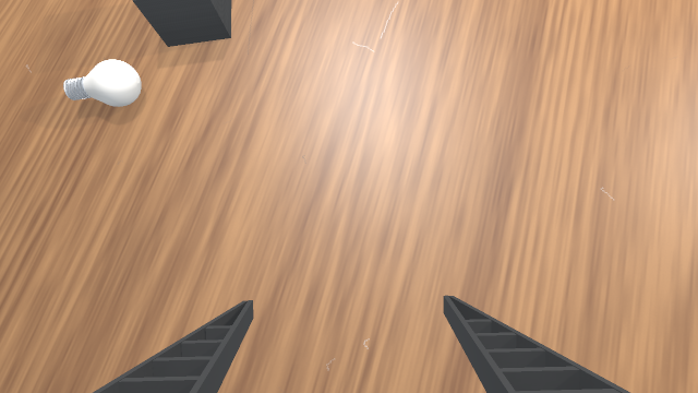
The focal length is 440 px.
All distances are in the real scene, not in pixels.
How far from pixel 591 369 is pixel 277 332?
0.161m

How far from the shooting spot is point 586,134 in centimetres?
25.5

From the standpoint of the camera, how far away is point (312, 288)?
24.3 centimetres

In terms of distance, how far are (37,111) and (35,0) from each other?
0.103m

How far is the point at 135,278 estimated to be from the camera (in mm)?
256

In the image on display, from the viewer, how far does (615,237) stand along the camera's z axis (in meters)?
0.235

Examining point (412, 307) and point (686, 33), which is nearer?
point (412, 307)

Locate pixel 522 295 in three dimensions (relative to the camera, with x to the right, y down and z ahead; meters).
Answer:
(0.092, 0.052, 0.230)

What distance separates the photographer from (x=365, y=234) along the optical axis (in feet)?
0.821

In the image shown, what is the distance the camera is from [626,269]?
9.02 inches

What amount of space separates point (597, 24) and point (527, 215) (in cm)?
13.8

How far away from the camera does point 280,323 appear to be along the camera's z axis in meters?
0.239

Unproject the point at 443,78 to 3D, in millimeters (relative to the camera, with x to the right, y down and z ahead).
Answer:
(60, -75, 278)

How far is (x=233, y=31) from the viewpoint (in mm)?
308

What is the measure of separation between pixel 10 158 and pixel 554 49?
364 millimetres
